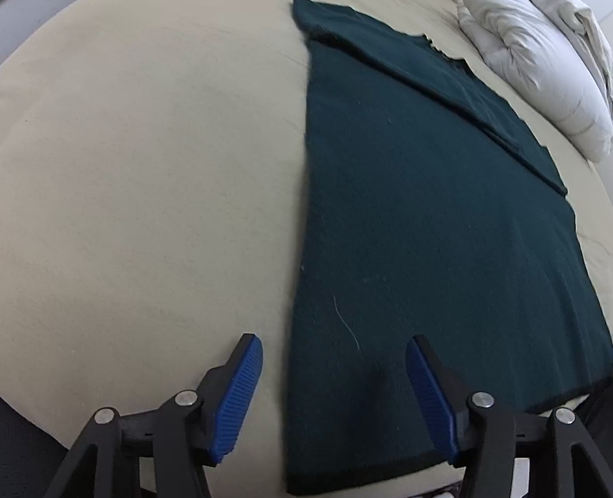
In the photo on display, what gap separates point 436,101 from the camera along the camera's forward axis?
28.0 cm

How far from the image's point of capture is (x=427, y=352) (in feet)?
0.335

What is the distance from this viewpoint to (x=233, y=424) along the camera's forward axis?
0.076 meters

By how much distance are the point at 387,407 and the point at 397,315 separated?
1.83 inches

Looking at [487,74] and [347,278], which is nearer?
[347,278]

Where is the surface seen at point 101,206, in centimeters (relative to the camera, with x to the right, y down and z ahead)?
(-9.8, -2.1, 11.9)

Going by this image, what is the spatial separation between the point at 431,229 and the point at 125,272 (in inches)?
6.92

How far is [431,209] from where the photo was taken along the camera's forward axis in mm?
192

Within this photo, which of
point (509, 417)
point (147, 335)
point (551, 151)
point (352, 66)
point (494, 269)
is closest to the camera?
point (509, 417)

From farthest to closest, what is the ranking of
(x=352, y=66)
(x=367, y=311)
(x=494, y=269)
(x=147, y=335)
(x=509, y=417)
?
(x=352, y=66)
(x=494, y=269)
(x=367, y=311)
(x=147, y=335)
(x=509, y=417)

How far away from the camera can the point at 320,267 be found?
0.142 metres

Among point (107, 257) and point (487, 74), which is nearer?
point (107, 257)

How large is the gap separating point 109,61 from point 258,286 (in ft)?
0.656

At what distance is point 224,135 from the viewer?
0.161m

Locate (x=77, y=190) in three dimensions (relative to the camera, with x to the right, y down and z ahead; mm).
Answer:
(-114, -30, 116)

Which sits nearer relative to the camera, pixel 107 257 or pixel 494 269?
pixel 107 257

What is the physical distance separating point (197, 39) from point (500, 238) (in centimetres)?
30.6

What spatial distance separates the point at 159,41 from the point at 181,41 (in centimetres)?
1.9

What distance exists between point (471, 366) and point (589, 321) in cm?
27.8

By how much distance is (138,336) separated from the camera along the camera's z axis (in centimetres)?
10.5

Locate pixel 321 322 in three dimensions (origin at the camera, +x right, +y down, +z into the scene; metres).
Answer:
(0.007, 0.032, 0.131)

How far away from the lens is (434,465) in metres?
0.125

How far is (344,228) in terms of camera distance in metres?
0.156
